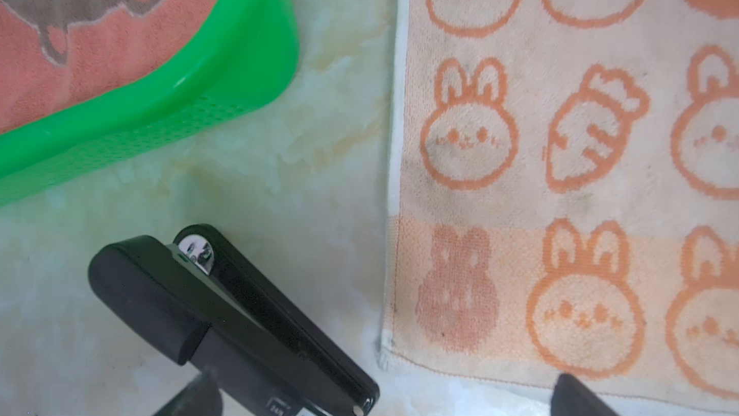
**If the photo were rotated 180 degrees, which side would the towel near [83, 9] end up on, left or right?**
right

**Suppose the towel near [83, 9] gets flicked horizontally so it crosses the whole picture before leaving. Does it go left or right?**
right

**To blur out the part of the green basket near [59, 145] for privacy, which half of the image should I blur, right or left?**
left

**Suppose a camera move to centre the green basket near [59, 145] is too small. Which side of centre will the green basket near [59, 145] still be on, right or left?**
left

